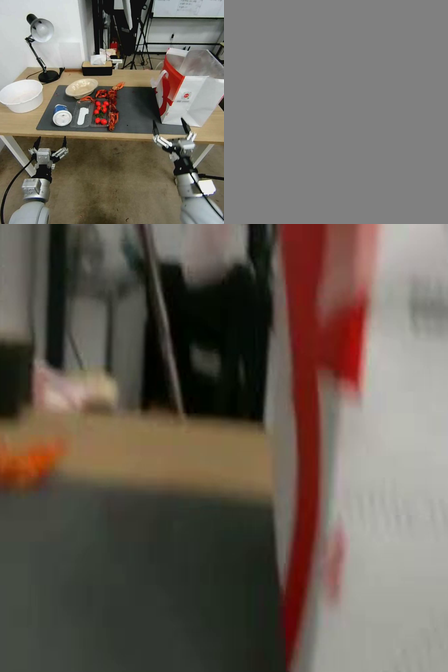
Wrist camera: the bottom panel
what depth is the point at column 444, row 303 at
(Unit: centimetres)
25.5

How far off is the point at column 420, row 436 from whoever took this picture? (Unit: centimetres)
26.2

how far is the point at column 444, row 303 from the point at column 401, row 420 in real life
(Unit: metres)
0.037

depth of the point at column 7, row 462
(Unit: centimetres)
58.3

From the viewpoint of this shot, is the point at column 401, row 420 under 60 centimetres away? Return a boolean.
True

